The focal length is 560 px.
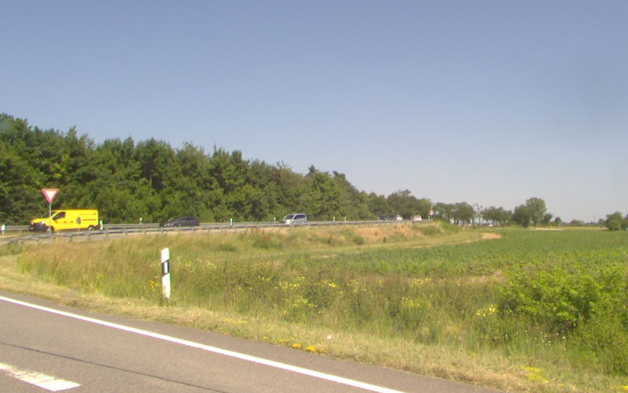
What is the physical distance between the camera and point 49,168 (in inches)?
2187

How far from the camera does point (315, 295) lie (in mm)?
11123

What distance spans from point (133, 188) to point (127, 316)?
2324 inches

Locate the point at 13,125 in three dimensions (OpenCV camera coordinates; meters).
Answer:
(-27.78, -6.24, 54.48)

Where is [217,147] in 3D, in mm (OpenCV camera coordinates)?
(-12498, -6166, 74769)

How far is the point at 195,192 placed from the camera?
68620 mm

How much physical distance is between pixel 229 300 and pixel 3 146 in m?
48.9

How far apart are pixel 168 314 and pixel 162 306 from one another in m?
0.76

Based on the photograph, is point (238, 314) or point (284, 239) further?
point (284, 239)

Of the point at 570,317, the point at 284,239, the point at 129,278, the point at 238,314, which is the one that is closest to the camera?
the point at 570,317

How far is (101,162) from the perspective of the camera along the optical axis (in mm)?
62060

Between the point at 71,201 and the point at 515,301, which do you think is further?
the point at 71,201

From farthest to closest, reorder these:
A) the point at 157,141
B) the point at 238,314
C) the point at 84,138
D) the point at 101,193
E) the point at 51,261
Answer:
the point at 157,141 → the point at 84,138 → the point at 101,193 → the point at 51,261 → the point at 238,314

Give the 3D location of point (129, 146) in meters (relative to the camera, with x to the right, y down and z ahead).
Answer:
(-20.64, -5.42, 65.17)

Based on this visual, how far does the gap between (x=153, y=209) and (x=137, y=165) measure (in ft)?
22.1

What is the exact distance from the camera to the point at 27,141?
55.8m

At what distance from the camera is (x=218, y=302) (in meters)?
12.5

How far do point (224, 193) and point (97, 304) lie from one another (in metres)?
62.4

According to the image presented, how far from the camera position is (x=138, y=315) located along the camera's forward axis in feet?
29.9

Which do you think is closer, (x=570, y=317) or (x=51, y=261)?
(x=570, y=317)

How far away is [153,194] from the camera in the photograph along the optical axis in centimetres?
6900

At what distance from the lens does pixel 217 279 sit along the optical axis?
14562 millimetres

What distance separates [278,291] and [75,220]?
40.4 meters
